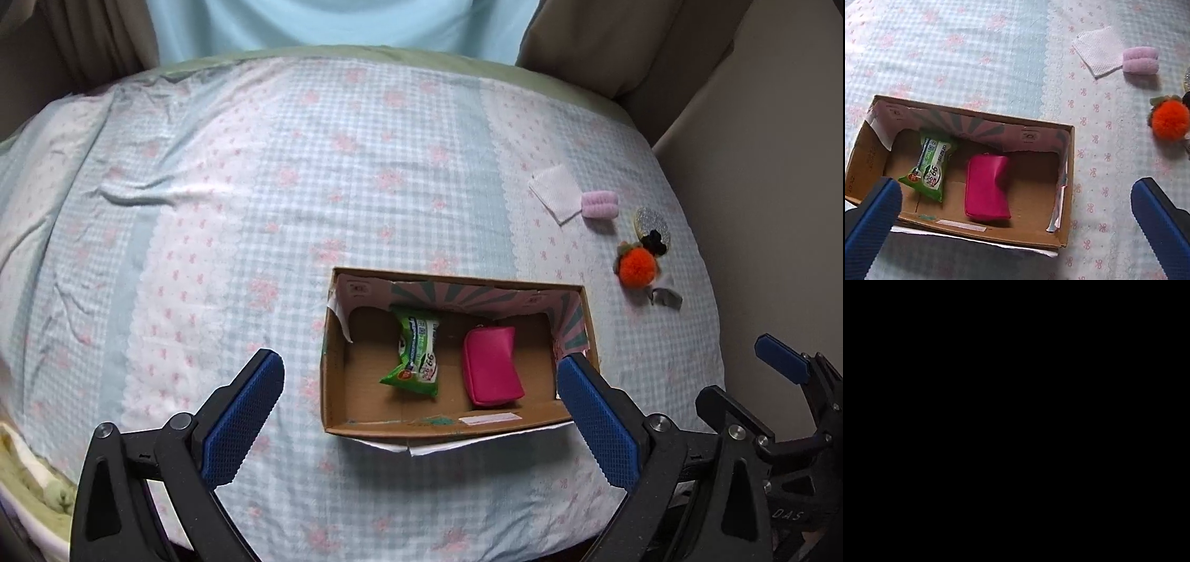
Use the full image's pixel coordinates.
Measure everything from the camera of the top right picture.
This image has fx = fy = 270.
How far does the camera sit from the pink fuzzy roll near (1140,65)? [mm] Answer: 476 mm.
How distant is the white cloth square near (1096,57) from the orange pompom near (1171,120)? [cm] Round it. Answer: 20 cm.
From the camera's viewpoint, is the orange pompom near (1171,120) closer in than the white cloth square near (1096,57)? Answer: Yes.
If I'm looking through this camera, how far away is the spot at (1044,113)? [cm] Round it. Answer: 49 cm.
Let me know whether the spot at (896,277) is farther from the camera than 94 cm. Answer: No.
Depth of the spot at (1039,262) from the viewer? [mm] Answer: 394 mm.
